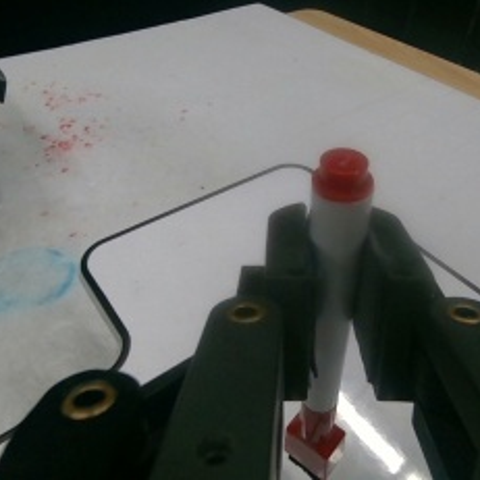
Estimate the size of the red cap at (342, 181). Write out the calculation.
Physical span ≈ 1.0 cm
Opposite edges: (342, 148), (342, 200)
Apparent span = 200 − 148 = 52 px
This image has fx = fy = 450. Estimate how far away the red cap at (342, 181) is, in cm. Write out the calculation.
Depth = focal length × physical span ÷ apparent span = 450 × 1.0 ÷ 52 = 8.7 cm
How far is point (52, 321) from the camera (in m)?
0.218
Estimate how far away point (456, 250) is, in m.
0.268
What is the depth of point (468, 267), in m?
0.257
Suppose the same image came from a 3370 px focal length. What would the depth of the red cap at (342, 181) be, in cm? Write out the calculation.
Depth = focal length × physical span ÷ apparent span = 3370 × 1.0 ÷ 52 = 64.8 cm
